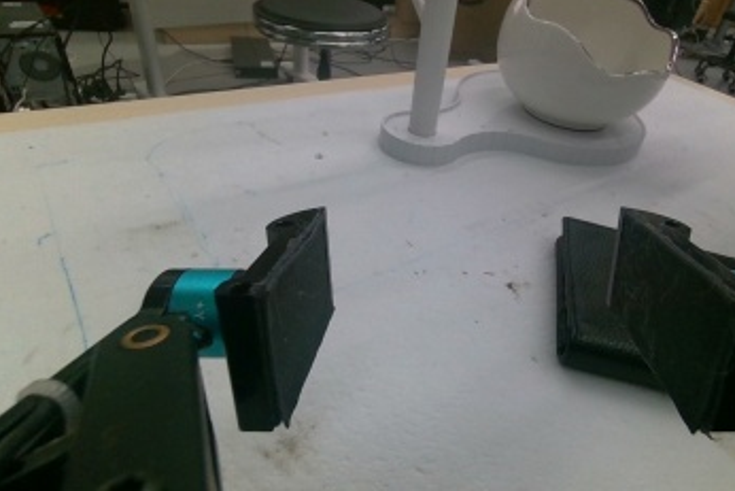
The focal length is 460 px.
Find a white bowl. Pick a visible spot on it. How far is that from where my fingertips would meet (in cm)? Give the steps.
Where the fingertips would meet: at (470, 266), depth ≈ 11.4 cm
White bowl: at (578, 75), depth ≈ 32.1 cm
Forward = object depth - fingertip depth = 32.1 - 11.4 = 20.7 cm
Right of the fingertips ≈ 9.3 cm
Down from the fingertips ≈ -12.0 cm
Straight-line distance = sqrt(forward^2 + right^2 + down^2) = sqrt(20.7^2 + 9.3^2 + (-12.0)^2) = 25.7 cm
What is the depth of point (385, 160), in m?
0.32
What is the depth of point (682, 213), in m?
0.32
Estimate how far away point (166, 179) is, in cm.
26.1
